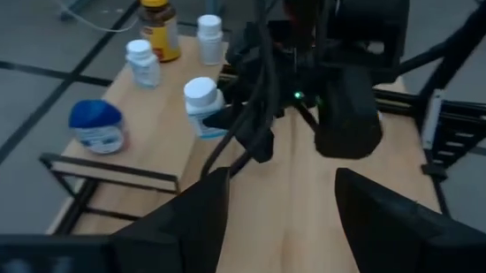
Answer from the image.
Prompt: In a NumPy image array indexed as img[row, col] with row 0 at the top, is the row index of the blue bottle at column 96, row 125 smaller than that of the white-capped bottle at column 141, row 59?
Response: no

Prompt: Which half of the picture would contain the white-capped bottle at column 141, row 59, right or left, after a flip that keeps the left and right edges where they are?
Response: left

